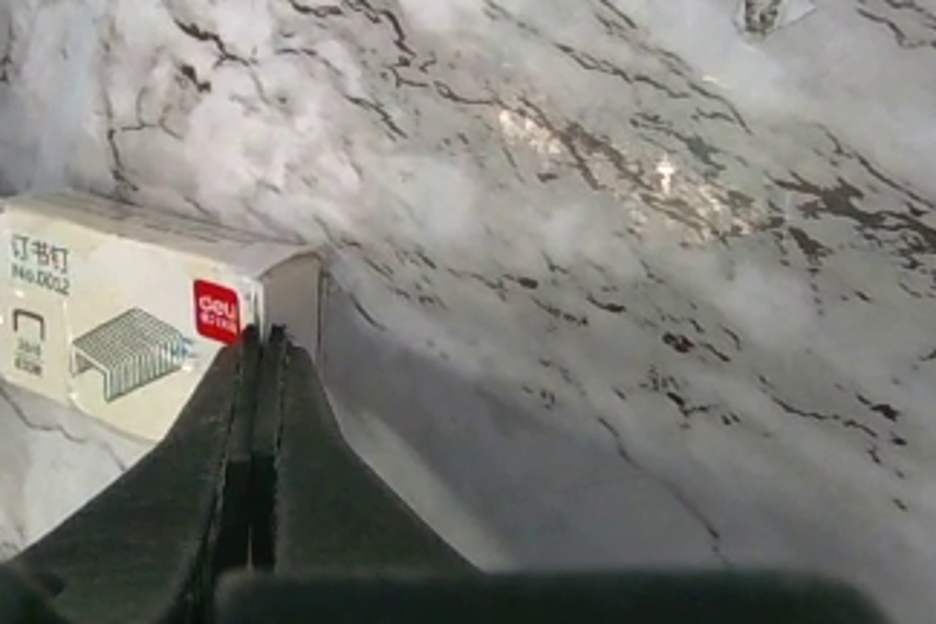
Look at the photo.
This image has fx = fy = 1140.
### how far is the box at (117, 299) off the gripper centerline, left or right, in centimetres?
Left by 2.2cm

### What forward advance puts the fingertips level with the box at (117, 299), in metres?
0.017m

